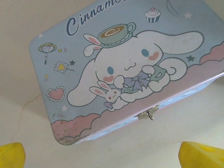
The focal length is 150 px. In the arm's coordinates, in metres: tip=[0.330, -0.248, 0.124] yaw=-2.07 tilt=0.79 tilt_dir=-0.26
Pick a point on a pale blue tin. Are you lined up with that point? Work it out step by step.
Pale blue tin: pixel (130, 69)
Spot straight below the gripper: (121, 146)
Offset right in the picture ≈ 0.020 m
Offset up in the picture ≈ 0.066 m
Picture right, in the arm's axes = (cos(yaw), sin(yaw)) = (cos(-2.07), sin(-2.07)) = (-0.479, -0.878)
Picture up, in the arm's axes = (-sin(yaw), cos(yaw)) = (0.878, -0.479)
Move = offset right × picture right + offset up × picture up = 0.020 × (-0.479, -0.878) + 0.066 × (0.878, -0.479) = (0.048, -0.049) m
Goal = tip + move = (0.330, -0.248) + (0.048, -0.049) = (0.378, -0.297) m
Distance to move = √(0.048² + (-0.049)²) = 0.069 m
Lined up (within 0.02 m)? 0.069 ≥ 0.02, so no
